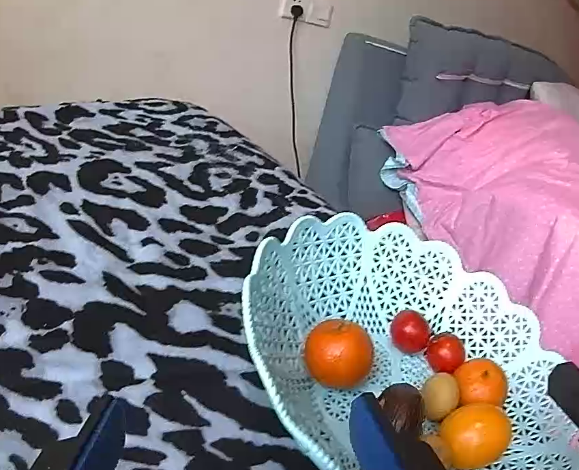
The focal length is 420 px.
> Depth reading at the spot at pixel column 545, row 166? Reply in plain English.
Maybe 0.996 metres.
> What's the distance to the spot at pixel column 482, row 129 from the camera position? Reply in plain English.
The depth is 1.212 metres.
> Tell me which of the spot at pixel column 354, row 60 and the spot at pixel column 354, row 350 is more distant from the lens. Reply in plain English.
It would be the spot at pixel column 354, row 60.
